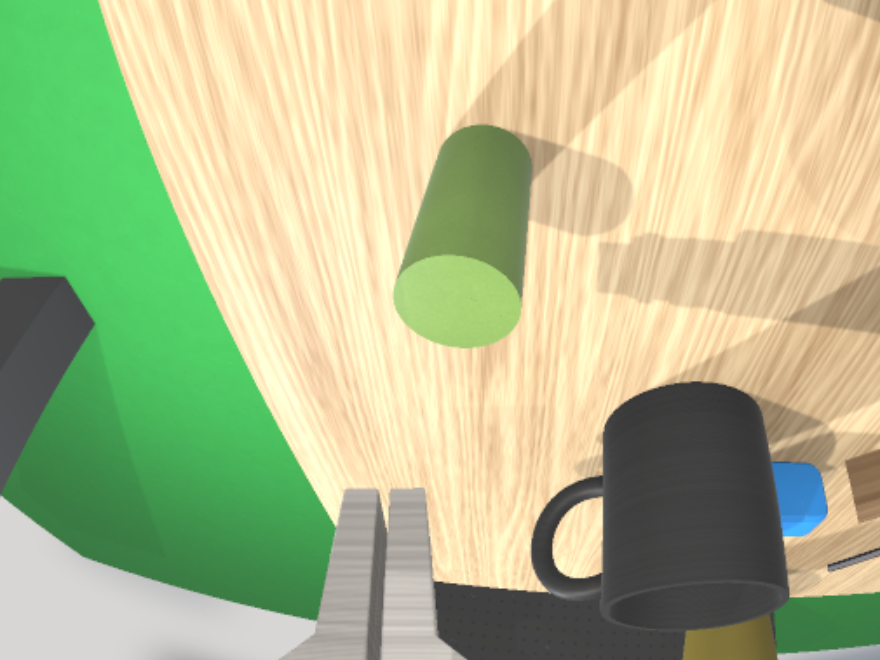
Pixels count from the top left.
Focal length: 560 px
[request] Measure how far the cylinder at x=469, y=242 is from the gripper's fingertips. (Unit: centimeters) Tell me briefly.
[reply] About 5.7 cm.
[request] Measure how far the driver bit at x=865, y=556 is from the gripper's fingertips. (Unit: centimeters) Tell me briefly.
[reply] About 40.7 cm.
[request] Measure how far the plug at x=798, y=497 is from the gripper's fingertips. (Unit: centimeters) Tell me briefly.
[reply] About 22.2 cm.
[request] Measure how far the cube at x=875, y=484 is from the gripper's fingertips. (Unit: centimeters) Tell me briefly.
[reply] About 25.2 cm.
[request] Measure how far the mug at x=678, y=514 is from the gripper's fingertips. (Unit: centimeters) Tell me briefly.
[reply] About 11.8 cm.
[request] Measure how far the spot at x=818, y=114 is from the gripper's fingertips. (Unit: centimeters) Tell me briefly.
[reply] About 14.9 cm.
